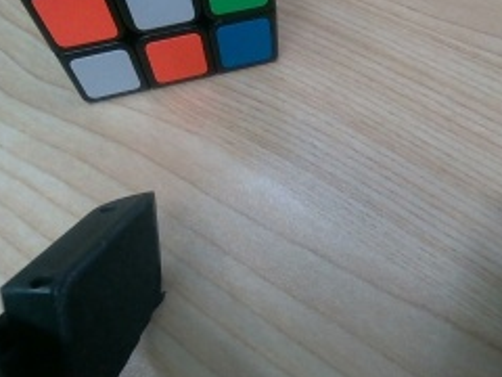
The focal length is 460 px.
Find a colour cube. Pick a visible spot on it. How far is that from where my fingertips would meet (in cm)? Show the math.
Where the fingertips would meet: at (330, 227), depth ≈ 11.2 cm
Colour cube: at (155, 17), depth ≈ 10.7 cm
Ahead = object depth - fingertip depth = 10.7 - 11.2 = -0.5 cm
Right of the fingertips ≈ -4.1 cm
Down from the fingertips ≈ -5.0 cm
Total distance = √(ahead² + right² + down²) = √((-0.5)² + (-4.1)² + (-5.0)²) = 6.5 cm
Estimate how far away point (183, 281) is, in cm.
10.2
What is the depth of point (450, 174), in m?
0.114
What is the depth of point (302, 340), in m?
0.095
